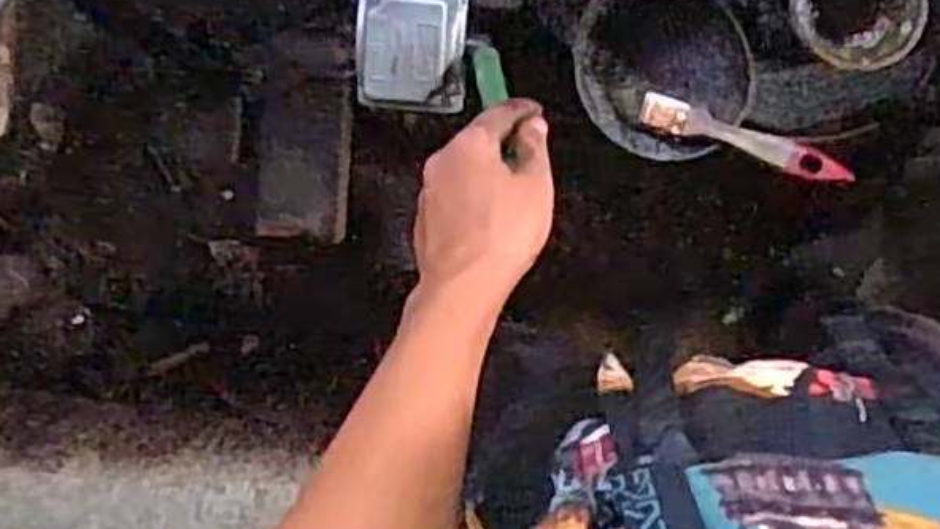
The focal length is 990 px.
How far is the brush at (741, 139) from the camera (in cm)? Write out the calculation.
Edge pixels: (639, 105), (854, 178)
Real size parallel to the image plane: about 14.7 cm
Size in pixels = sqrt((854 - 639)^2 + (178 - 105)^2) = 227 px
Distance from the camera = focal length * real size / size in pixels = 990 * 14.7 / 227 = 64.1 cm
